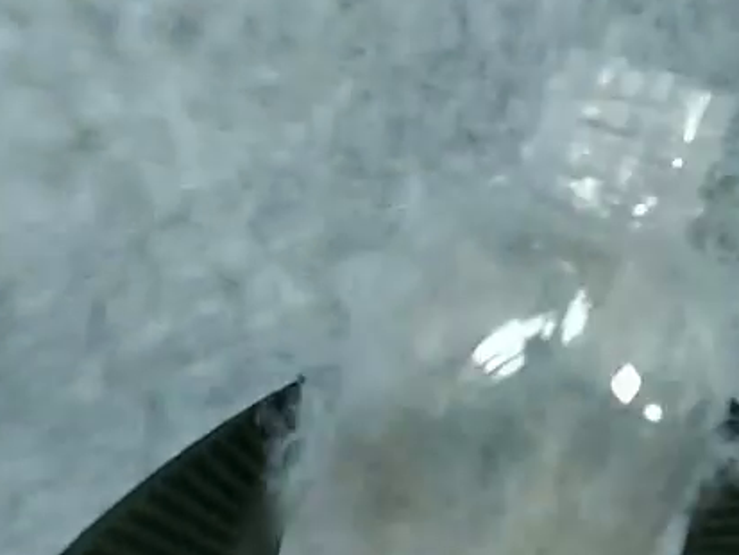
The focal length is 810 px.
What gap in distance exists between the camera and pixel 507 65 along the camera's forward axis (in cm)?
10.3

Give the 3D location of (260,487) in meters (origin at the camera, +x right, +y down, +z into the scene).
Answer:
(-0.015, 0.028, 0.107)

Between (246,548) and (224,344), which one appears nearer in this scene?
(246,548)

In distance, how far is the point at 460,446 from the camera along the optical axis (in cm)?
12.3

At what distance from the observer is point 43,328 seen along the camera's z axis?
119 millimetres

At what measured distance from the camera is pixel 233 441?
0.370ft

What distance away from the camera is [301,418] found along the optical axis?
0.396 feet

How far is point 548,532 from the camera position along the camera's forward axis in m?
0.128

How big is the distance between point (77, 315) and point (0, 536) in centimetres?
4.6

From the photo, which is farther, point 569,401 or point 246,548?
point 569,401

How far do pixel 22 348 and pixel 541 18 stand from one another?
8.7 centimetres

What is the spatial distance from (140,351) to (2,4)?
0.051 m

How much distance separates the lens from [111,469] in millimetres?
129

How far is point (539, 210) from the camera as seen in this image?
0.362ft

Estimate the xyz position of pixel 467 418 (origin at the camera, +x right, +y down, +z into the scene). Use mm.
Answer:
(15, 21, 121)
